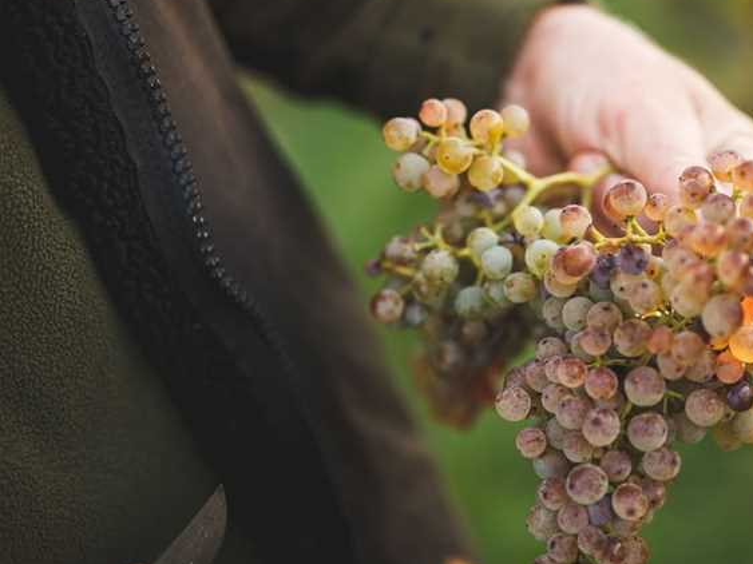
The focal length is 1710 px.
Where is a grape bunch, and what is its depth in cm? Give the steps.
Location: (595, 324)
Edges: (423, 107), (724, 448)
Span in pixels = √((724 - 423)² + (448 - 107)²) = 455 px
Physical span ≈ 15.5 cm
Depth = focal length · physical span / span in pixels = 1710 · 15.5 / 455 = 58.3 cm
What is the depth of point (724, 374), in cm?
57.0
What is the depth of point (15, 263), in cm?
58.3
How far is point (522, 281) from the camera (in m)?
0.607
